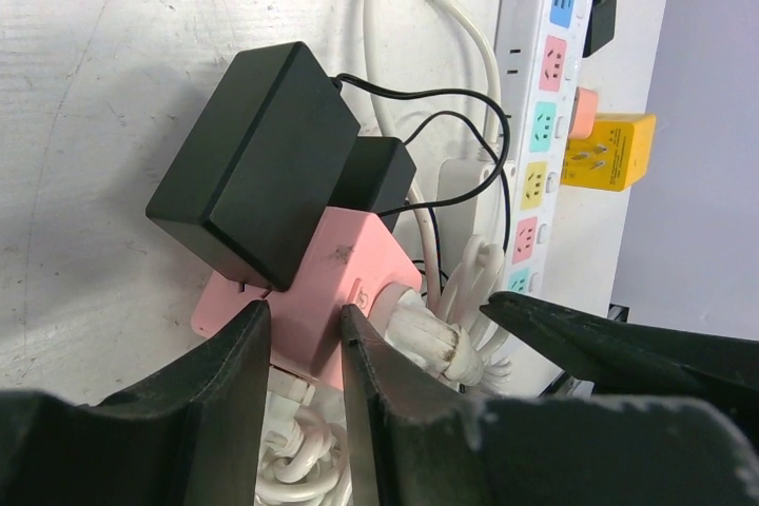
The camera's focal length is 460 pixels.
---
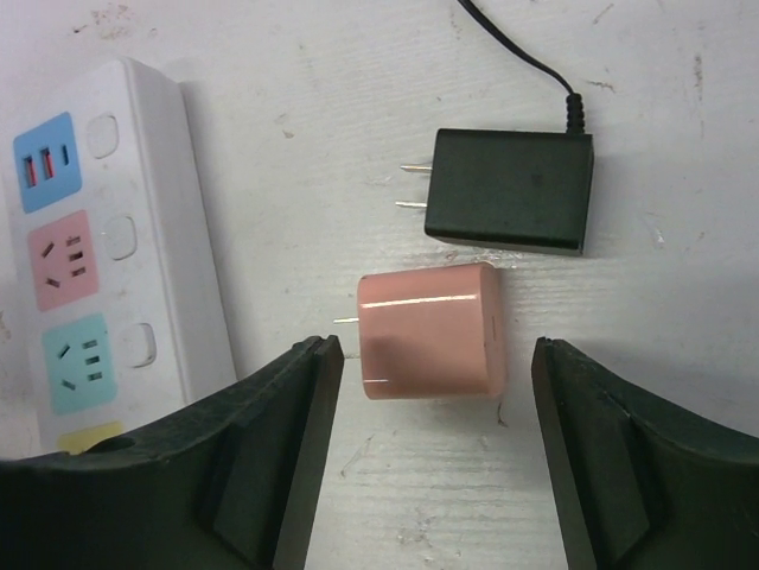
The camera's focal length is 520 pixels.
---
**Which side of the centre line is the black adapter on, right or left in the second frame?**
Right.

